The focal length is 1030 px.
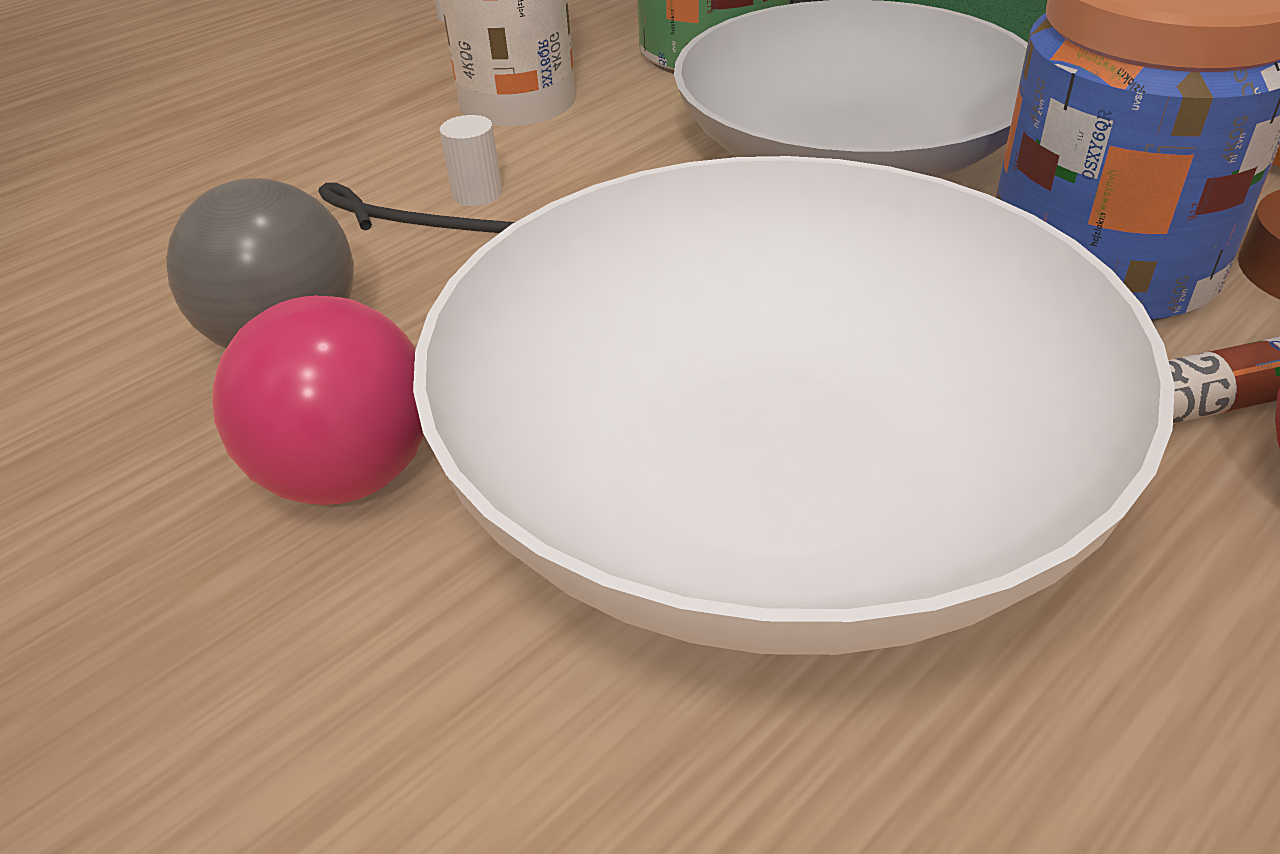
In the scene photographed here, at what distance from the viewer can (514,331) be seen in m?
0.303

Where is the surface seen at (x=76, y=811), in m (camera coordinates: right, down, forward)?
(-0.123, 0.084, 0.224)

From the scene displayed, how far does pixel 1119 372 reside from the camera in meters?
0.262

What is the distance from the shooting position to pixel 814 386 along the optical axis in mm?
314

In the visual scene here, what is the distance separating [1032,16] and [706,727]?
38.4 cm

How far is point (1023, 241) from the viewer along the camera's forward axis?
0.298m

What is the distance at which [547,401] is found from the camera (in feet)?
0.983

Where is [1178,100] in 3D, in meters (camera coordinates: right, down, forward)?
(0.147, -0.089, 0.281)

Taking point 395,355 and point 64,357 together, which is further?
point 64,357

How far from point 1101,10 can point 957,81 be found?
169 millimetres

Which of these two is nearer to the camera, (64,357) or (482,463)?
(482,463)

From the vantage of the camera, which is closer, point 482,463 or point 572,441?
point 482,463

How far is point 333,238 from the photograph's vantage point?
1.060ft

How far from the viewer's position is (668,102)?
47.7cm

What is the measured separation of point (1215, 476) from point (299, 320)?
0.818ft

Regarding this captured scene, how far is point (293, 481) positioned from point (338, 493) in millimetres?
12

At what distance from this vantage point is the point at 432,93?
49.6 cm
